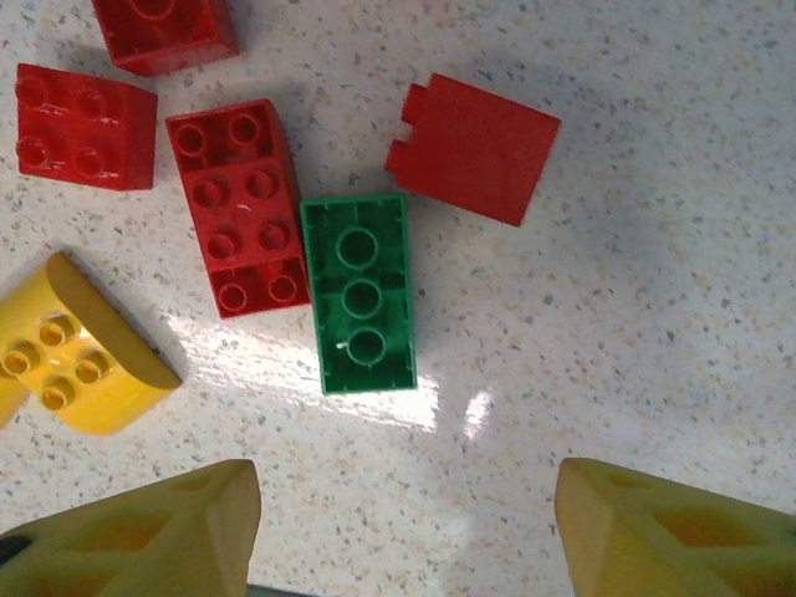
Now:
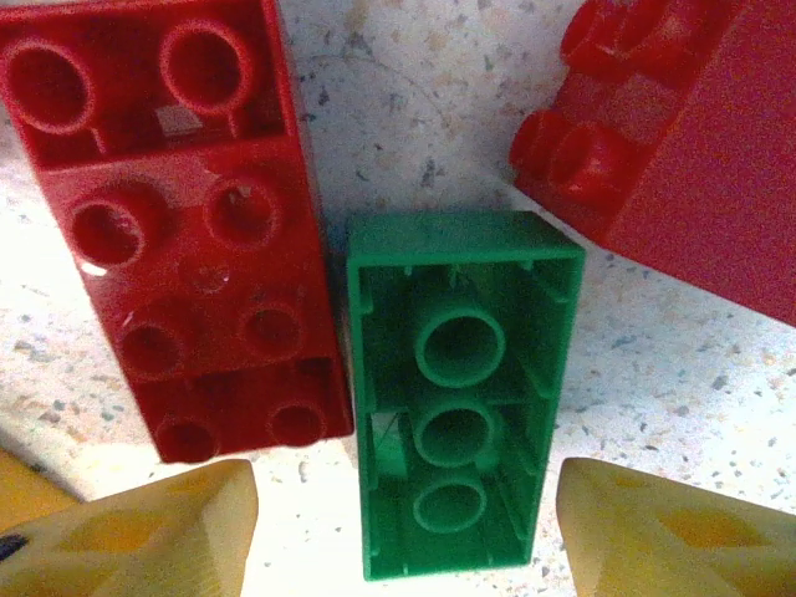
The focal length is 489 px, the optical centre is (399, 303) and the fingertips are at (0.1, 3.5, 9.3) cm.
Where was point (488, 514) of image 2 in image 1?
[388, 355]
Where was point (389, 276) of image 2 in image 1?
[322, 215]
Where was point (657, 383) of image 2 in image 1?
[506, 299]
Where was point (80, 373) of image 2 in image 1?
[182, 291]
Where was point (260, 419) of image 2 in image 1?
[266, 288]
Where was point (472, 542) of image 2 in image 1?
[382, 373]
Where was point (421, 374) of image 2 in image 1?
[340, 264]
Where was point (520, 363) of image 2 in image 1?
[396, 265]
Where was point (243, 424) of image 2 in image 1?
[259, 293]
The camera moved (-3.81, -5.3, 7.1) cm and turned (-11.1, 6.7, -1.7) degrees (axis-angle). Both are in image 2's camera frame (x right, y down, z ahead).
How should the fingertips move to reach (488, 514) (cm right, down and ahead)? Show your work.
Same point in image 1: (388, 355)
Lens distortion: small
With the camera's turn undone = (388, 355) rotated by (11.1, -6.7, 1.7) degrees = (330, 259)
Disparity in y = 259 - 514 = -255 px
Pixels from centre = 259 - 303 = -44 px
Depth = (focal length * move down - pixels from centre * move ahead) / disparity = (489 * (-5.3) - (-44) * 7.1) / (-255) = (-2591.7 - (-312.4)) / (-255) = -2279.3 / (-255) = 8.9 cm
Right of the camera = (x - centre x) * depth / focal length = (488 - 399) * 8.9 / 489 = 1.6 cm
Down from the camera = (y - centre y) * depth / focal length = (514 - 303) * 8.9 / 489 = 3.8 cm
Offset = (right, down, depth) - fingertips = (1.6, 3.8, 8.9) - (0.1, 3.5, 9.3) = (1.5, 0.3, -0.4) cm
Between the fingers? yes
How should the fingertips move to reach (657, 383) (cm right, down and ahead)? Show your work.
Same point in image 1: (506, 299)
Lens distortion: small
With the camera's turn undone = (506, 299) rotated by (11.1, -6.7, 1.7) degrees = (450, 206)
Disparity in x = 450 - 657 = -207 px
Pixels from centre = 450 - 399 = 51 px
Depth = (focal length * move right - pixels from centre * move ahead) / disparity = (489 * (-3.81) - 51 * 7.1) / (-207) = (-1863.09 - 362.1) / (-207) = -2225.19 / (-207) = 10.7 cm
Right of the camera = (x - centre x) * depth / focal length = (657 - 399) * 10.7 / 489 = 5.6 cm
Down from the camera = (y - centre y) * depth / focal length = (383 - 303) * 10.7 / 489 = 1.8 cm
Offset = (right, down, depth) - fingertips = (5.6, 1.8, 10.7) - (0.1, 3.5, 9.3) = (5.5, -1.7, 1.4) cm
Between the fingers? no
